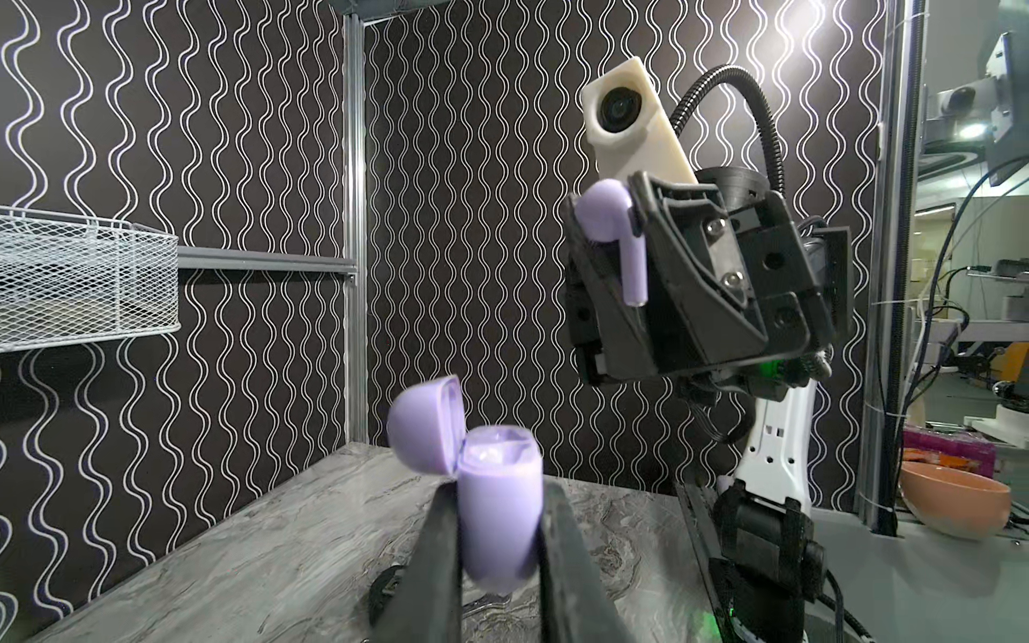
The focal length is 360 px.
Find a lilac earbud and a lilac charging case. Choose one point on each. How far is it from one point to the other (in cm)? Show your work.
Lilac earbud: at (605, 202), depth ≈ 9.5 cm
Lilac charging case: at (491, 456), depth ≈ 8.1 cm
Difference in the image plane ≈ 6.5 cm
Depth difference = 9.5 − 8.1 = 1.4 cm
Total distance = √(difference in the image plane² + depth difference²) = √(6.5² + 1.4²) = 6.6 cm
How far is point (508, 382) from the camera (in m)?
0.788
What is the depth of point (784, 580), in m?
0.344
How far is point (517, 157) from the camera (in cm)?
74.8
